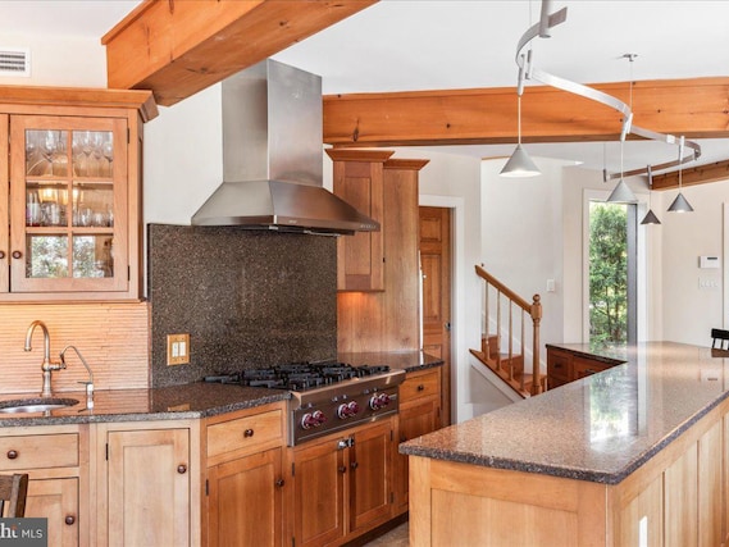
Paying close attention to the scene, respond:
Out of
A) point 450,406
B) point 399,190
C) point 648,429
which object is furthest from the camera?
point 450,406

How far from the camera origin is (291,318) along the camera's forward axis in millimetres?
4405

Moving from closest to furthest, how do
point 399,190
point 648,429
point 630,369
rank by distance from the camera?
point 648,429, point 630,369, point 399,190

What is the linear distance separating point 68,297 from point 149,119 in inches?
37.6

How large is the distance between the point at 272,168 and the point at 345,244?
1.15m

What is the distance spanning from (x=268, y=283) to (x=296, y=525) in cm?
141

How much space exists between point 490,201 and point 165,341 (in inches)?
198

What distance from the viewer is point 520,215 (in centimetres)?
781

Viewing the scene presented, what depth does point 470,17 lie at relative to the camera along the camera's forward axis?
3198 mm

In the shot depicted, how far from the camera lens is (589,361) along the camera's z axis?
4.75 meters

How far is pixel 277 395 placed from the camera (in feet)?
11.0

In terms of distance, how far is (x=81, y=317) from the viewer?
11.6 feet

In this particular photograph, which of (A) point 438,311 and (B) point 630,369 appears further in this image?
(A) point 438,311

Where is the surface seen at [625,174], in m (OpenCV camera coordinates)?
(2.12, -0.80, 5.82)

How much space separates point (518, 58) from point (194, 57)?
1240 mm

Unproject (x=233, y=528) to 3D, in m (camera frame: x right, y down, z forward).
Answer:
(-0.57, 1.12, 3.16)

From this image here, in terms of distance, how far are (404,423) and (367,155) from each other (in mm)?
1771

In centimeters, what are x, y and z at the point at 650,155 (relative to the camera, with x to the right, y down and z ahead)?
(268, -111, 672)

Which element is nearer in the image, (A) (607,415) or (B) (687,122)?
(A) (607,415)

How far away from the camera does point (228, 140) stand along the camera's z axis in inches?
154

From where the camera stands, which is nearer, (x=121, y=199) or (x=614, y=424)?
(x=614, y=424)

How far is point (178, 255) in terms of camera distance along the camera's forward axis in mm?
3744

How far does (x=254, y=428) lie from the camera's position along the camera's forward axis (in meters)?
3.25
